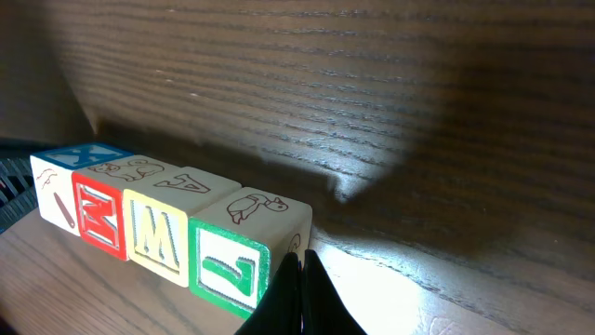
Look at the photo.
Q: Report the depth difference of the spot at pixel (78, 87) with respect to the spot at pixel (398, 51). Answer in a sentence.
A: The extra depth of the spot at pixel (78, 87) over the spot at pixel (398, 51) is 2.6 inches.
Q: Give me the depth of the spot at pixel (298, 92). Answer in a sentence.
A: The spot at pixel (298, 92) has a depth from the camera of 3.9 inches.
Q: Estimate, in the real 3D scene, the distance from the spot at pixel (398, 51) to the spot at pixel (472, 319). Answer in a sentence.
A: A string stretched from the spot at pixel (398, 51) to the spot at pixel (472, 319) would measure 3.3 inches.
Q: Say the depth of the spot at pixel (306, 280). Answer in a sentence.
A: The distance between the lens and the spot at pixel (306, 280) is 2.9 inches.
